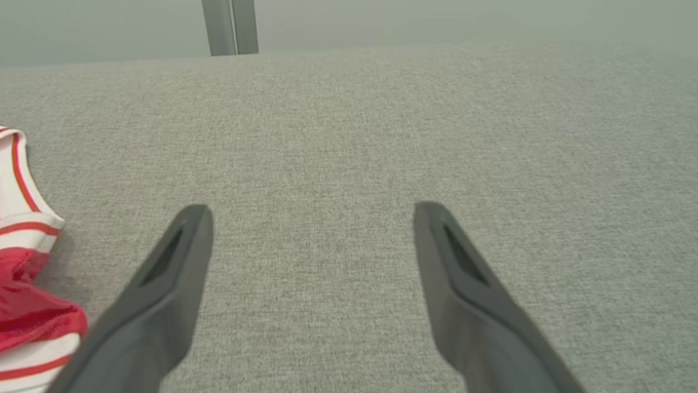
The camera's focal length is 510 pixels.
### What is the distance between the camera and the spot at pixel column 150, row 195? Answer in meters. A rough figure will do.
0.26m

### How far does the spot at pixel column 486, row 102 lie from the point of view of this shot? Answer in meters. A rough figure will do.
0.35m

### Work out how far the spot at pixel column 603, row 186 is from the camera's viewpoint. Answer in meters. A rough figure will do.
0.28m

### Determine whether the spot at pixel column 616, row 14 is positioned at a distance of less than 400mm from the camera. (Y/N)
N

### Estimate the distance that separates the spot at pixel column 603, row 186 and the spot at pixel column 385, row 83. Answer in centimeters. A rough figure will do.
16cm

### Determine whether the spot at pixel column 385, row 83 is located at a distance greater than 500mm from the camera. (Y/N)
N

